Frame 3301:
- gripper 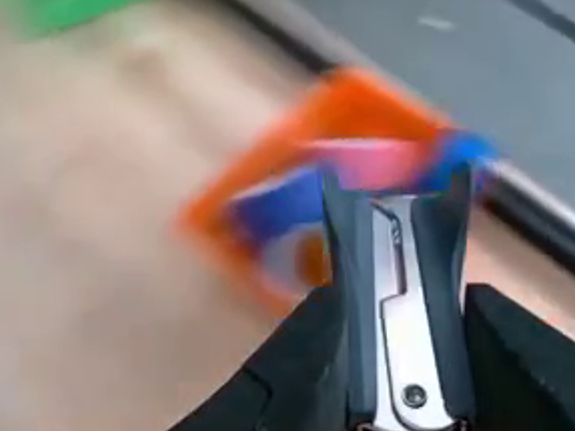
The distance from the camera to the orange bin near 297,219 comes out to thirty-three centimetres.
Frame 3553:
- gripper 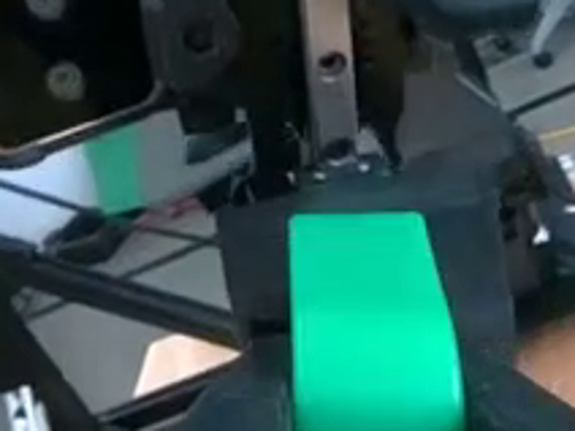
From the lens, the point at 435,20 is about eleven centimetres away.
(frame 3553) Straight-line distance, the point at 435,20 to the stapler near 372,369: four centimetres.
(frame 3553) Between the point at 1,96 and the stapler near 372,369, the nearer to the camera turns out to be the stapler near 372,369.
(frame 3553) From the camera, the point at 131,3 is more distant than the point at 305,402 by ten centimetres.
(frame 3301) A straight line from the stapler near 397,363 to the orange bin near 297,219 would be twenty-three centimetres long.
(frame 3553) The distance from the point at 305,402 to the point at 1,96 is twelve centimetres.
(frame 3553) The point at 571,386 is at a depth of fifty-five centimetres.
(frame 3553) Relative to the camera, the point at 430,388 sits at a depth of nine centimetres.
